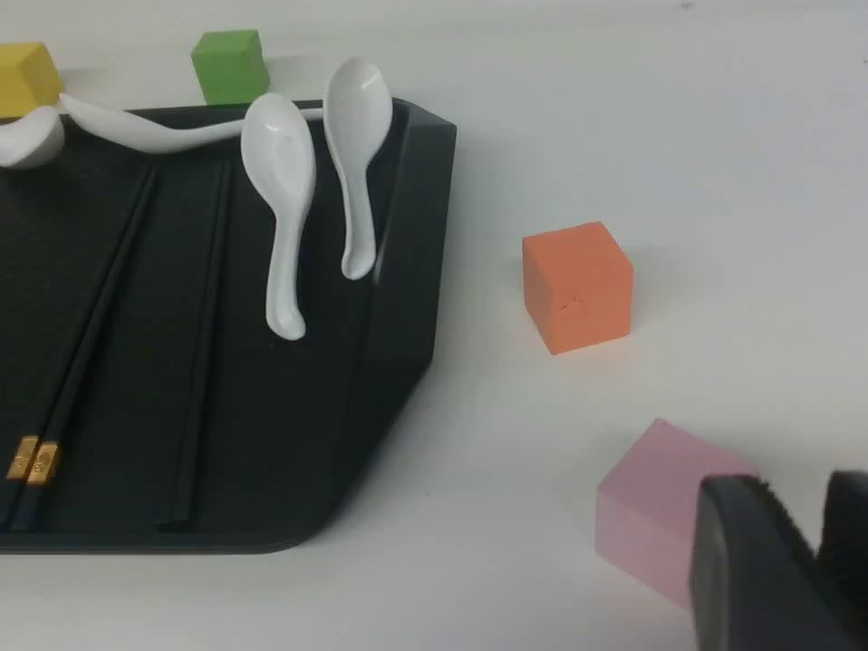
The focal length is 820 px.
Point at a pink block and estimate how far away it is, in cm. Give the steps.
Location: (651, 507)
Edge pixels: (630, 575), (699, 438)
Apparent size = sqrt((699 - 630)^2 + (575 - 438)^2) = 153 px
Real size ≈ 4.5 cm
Distance = focal length * real size / apparent size = 820 * 4.5 / 153 = 24.1 cm
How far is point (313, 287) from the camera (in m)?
0.354
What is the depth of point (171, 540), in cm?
26.2
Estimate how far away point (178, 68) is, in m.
0.550
